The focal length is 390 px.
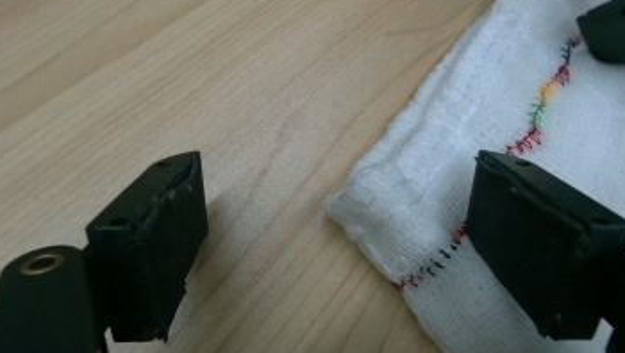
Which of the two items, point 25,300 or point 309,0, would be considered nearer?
point 25,300

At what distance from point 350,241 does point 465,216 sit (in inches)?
1.15

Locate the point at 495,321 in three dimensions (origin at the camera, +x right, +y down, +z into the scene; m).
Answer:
(0.039, 0.031, 0.081)

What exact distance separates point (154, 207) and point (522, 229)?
7.0 cm

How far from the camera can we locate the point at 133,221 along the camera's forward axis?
0.062m

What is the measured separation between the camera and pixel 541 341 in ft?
0.263

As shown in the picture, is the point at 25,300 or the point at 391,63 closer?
the point at 25,300

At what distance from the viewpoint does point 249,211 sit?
10.5cm

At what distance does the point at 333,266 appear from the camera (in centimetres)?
10.0

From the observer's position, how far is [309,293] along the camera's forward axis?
0.317ft

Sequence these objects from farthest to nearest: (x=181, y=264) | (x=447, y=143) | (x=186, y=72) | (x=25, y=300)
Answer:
(x=186, y=72)
(x=447, y=143)
(x=181, y=264)
(x=25, y=300)

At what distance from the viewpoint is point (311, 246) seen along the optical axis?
0.333ft

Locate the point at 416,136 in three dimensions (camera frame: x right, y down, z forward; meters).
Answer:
(0.027, -0.010, 0.099)

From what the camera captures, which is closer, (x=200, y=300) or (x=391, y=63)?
(x=200, y=300)

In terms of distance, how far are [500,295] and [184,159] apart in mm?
75

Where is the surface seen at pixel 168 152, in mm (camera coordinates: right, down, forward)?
(-41, -7, 111)

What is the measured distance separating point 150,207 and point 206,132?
0.050m

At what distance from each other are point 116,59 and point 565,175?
0.441 ft

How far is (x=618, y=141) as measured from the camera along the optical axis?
10.5 centimetres

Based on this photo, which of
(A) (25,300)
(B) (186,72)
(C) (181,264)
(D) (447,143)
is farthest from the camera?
(B) (186,72)

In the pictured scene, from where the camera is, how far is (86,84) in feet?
0.389

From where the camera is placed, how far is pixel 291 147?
11.3cm

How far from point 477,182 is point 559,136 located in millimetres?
35
